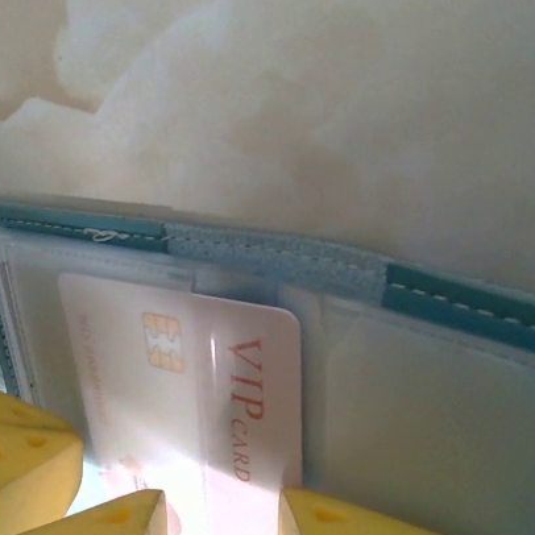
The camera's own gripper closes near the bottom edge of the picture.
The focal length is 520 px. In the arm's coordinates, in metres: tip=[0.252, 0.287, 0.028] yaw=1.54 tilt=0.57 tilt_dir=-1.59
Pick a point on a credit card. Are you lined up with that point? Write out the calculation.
Credit card: pixel (194, 378)
Where the gripper would land: (247, 485)
Error right in the image ≈ -0.012 m
Error up in the image ≈ 0.020 m
Image right, in the arm's axes = (cos(yaw), sin(yaw)) = (cos(1.54), sin(1.54)) = (0.031, 1.000)
Image up, in the arm's axes = (-sin(yaw), cos(yaw)) = (-1.000, 0.031)
Move = error right × image right + error up × image up = -0.012 × (0.031, 1.000) + 0.020 × (-1.000, 0.031) = (-0.020, -0.011) m
Goal = tip + move = (0.252, 0.287) + (-0.020, -0.011) = (0.232, 0.276) m
Distance to move = √((-0.020)² + (-0.011)²) = 0.023 m
Lined up (within 0.02 m)? 0.023 ≥ 0.02, so no
